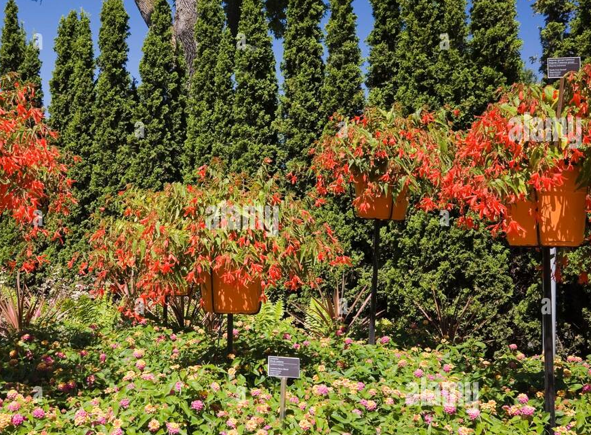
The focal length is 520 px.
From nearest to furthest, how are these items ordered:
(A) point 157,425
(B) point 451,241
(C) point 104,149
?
(A) point 157,425
(B) point 451,241
(C) point 104,149

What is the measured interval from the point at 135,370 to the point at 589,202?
309 cm

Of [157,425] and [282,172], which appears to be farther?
[282,172]

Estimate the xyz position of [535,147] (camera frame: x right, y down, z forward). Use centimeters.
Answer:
(120, -35, 282)

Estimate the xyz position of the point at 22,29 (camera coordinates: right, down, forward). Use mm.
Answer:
(-5275, -3632, 9842)

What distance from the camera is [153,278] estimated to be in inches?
135

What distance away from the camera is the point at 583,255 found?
382 cm

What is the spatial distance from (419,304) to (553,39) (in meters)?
3.06

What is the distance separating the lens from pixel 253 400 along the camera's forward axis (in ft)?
10.2

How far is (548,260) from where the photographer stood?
365cm

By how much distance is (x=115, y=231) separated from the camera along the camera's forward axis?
4224mm

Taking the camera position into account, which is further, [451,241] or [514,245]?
[451,241]

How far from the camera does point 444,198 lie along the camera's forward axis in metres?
3.62

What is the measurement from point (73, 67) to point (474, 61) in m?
6.67

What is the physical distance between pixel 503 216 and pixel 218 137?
502 centimetres

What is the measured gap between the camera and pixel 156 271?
3402 millimetres

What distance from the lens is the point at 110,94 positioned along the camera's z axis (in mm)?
8415

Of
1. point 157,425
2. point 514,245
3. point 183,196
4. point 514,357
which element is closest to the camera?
point 157,425

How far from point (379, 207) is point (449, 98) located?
2.02 meters

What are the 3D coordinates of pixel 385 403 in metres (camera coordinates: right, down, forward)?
(0.55, 1.15, 3.23)

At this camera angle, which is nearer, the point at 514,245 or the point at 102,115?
the point at 514,245

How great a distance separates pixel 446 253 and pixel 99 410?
4.16m

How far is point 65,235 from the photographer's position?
27.0ft
